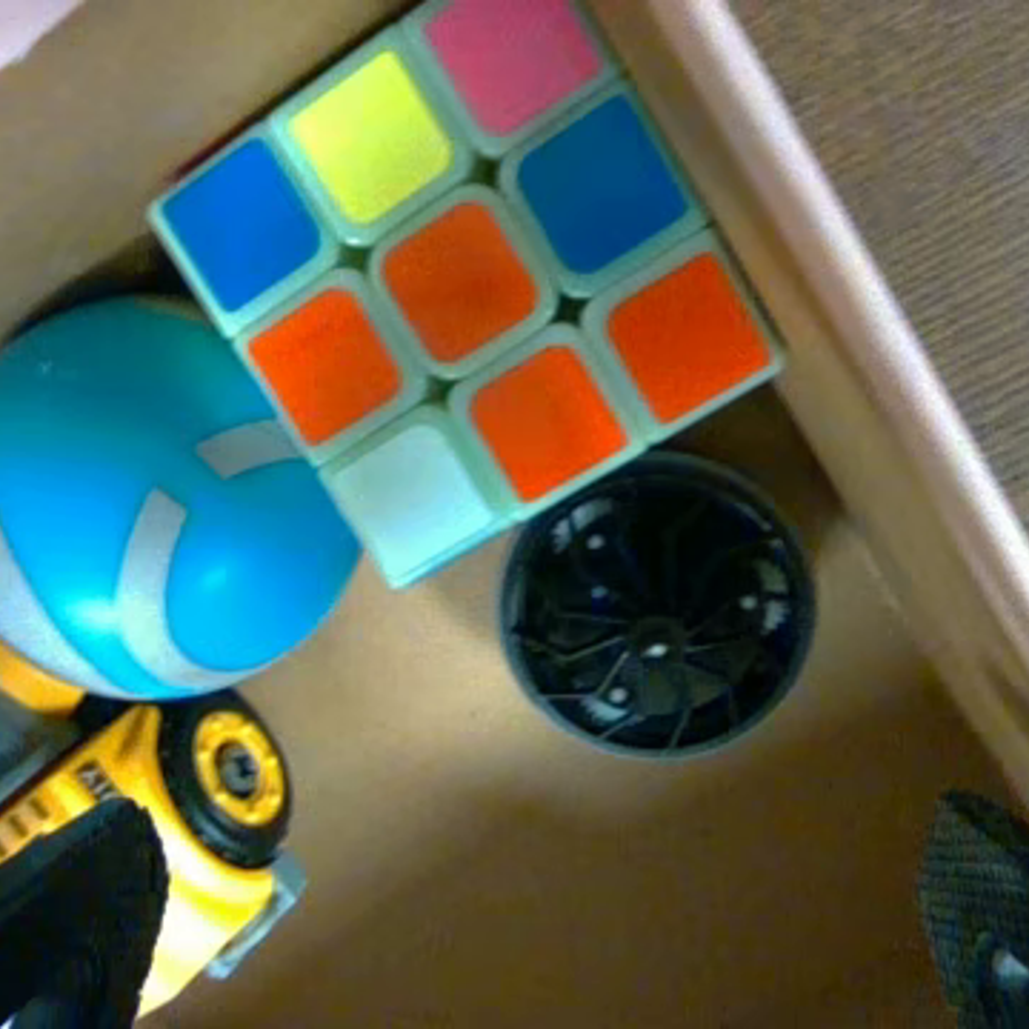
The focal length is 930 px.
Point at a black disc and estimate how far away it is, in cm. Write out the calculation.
Position in the image: (655, 587)
Endpoints: (524, 688), (794, 538)
Size in pixels = sqrt((794 - 524)^2 + (688 - 538)^2) = 309 px
True size ≈ 5.0 cm
Distance from the camera = focal length * true size / size in pixels = 930 * 5.0 / 309 = 15.0 cm
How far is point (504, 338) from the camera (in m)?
0.11
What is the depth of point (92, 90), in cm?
9.0
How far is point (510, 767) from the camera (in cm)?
18.7
